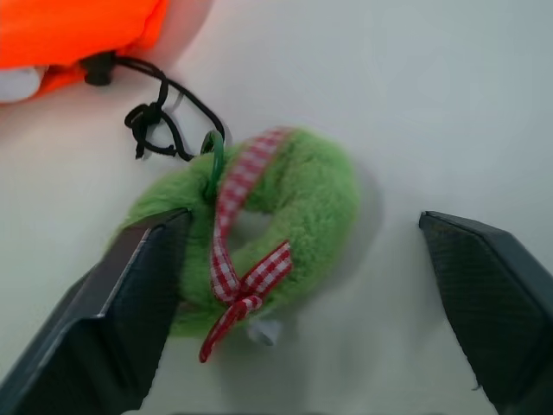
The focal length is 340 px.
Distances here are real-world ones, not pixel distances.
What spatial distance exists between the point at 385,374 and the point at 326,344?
0.69 inches

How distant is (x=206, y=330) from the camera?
9.0 centimetres

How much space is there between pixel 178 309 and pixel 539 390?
0.252 feet

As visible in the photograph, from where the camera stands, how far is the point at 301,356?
97 millimetres

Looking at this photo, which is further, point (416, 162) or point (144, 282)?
point (416, 162)

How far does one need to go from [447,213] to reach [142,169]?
0.344 feet

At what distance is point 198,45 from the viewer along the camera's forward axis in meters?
0.149

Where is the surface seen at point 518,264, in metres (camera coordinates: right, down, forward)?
(0.047, 0.011, 0.065)

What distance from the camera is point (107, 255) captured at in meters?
0.068

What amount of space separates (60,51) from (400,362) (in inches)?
6.14

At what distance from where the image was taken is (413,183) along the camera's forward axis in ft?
0.363

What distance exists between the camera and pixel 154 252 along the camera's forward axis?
0.241ft

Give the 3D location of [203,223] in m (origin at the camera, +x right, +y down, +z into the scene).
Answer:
(-0.020, 0.005, 0.100)

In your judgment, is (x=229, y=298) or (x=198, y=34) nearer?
(x=229, y=298)

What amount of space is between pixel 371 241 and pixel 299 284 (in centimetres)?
3.3

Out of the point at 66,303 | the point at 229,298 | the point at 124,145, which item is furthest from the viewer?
the point at 124,145

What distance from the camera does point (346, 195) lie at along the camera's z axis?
89 millimetres

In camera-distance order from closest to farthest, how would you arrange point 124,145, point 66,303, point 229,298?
point 66,303 → point 229,298 → point 124,145

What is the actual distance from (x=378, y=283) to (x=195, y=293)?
0.173ft

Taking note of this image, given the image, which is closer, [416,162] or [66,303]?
[66,303]

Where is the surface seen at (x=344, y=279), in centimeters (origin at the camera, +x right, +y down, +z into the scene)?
(2.2, 2.2, 10.3)

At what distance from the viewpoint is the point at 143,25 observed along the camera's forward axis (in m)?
0.133

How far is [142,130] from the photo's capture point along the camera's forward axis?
0.430 feet
